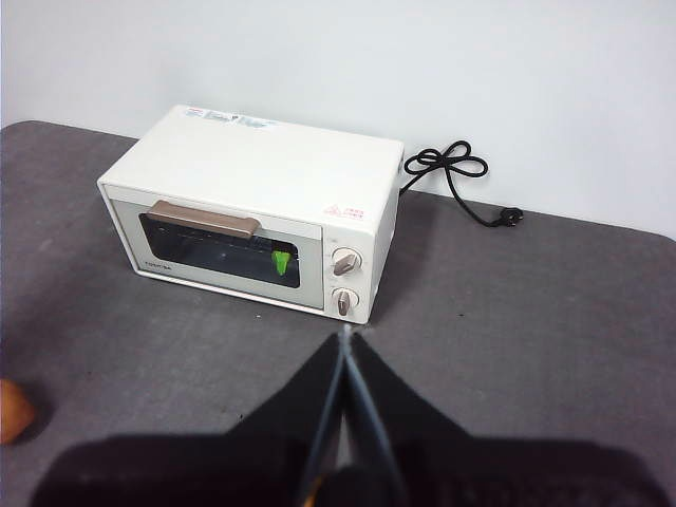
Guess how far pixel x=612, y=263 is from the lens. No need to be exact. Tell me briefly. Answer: 828 millimetres, roughly.
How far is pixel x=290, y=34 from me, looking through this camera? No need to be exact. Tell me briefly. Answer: Roughly 806 millimetres from the viewpoint.
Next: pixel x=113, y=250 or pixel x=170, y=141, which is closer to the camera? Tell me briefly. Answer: Going with pixel x=170, y=141.
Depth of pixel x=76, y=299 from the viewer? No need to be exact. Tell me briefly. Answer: Maybe 714 millimetres.
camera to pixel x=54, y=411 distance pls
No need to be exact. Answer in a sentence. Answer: It's about 590 millimetres away.
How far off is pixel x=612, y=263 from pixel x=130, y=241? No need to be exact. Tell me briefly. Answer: Straight line: 780 millimetres.
